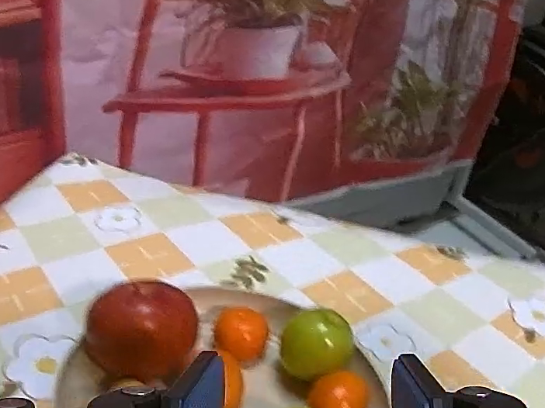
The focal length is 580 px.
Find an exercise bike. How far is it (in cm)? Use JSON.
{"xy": [543, 150], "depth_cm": 138.6}
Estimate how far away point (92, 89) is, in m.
0.73
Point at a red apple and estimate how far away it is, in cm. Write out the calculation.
Position in the image: (142, 326)
Edges: (86, 321), (196, 337)
Apparent size = √((196 - 86)² + (337 - 321)²) = 111 px
True size ≈ 6.4 cm
Depth = focal length · true size / apparent size = 580 · 6.4 / 111 = 33.4 cm
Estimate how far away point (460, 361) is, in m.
0.42
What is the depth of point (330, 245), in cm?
51.4
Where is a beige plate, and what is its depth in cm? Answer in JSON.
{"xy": [271, 392], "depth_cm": 35.4}
